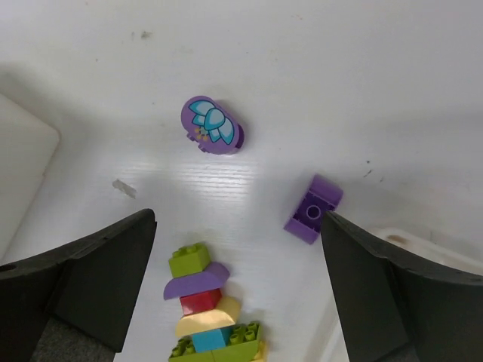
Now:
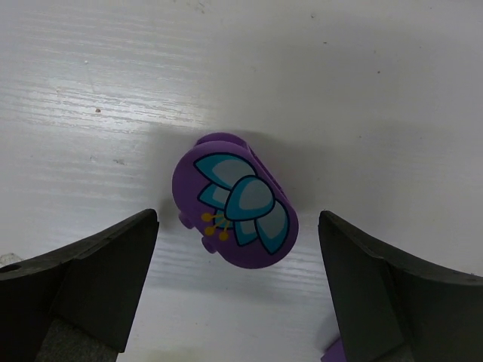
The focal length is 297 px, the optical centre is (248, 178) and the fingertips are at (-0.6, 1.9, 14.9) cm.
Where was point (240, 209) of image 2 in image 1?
[210, 124]
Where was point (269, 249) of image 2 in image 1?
[227, 142]
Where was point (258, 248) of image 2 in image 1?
[222, 142]
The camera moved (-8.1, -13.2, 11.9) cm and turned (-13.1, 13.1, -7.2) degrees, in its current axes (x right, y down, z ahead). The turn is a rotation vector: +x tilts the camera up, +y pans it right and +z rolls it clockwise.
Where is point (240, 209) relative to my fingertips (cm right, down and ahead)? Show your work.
Match in image 1: (210, 124)
Lens distortion: small
Without the rotation = (210, 124) rotated by (13.1, -13.1, 7.2) degrees = (145, 34)
Parallax in y = 34 - 209 = -175 px
Pixels from centre = 34 - 178 = -144 px
Depth = (focal length * move down - pixels from centre * move ahead) / parallax = (297 * (-13.2) - (-144) * 11.9) / (-175) = (-3920.4 - (-1713.6)) / (-175) = -2206.8 / (-175) = 12.6 cm
Right of the camera = (x - centre x) * depth / focal length = (240 - 248) * 12.6 / 297 = -0.3 cm
Down from the camera = (y - centre y) * depth / focal length = (209 - 178) * 12.6 / 297 = 1.3 cm
From the fingertips = (right, down, depth) - fingertips = (-0.3, 1.3, 12.6) - (-0.6, 1.9, 14.9) = (0.3, -0.6, -2.3) cm
If I closed now, would that point be between the fingertips? no
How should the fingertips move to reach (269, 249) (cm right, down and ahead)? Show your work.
Match in image 1: (227, 142)
Lens distortion: small
Without the rotation = (227, 142) rotated by (13.1, -13.1, 7.2) degrees = (163, 59)
Parallax in y = 59 - 249 = -190 px
Pixels from centre = 59 - 178 = -119 px
Depth = (focal length * move down - pixels from centre * move ahead) / parallax = (297 * (-13.2) - (-119) * 11.9) / (-190) = (-3920.4 - (-1416.1)) / (-190) = -2504.3 / (-190) = 13.2 cm
Right of the camera = (x - centre x) * depth / focal length = (269 - 248) * 13.2 / 297 = 0.9 cm
Down from the camera = (y - centre y) * depth / focal length = (249 - 178) * 13.2 / 297 = 3.2 cm
From the fingertips = (right, down, depth) - fingertips = (0.9, 3.2, 13.2) - (-0.6, 1.9, 14.9) = (1.5, 1.3, -1.7) cm
If I closed now, would that point be between the fingertips? yes
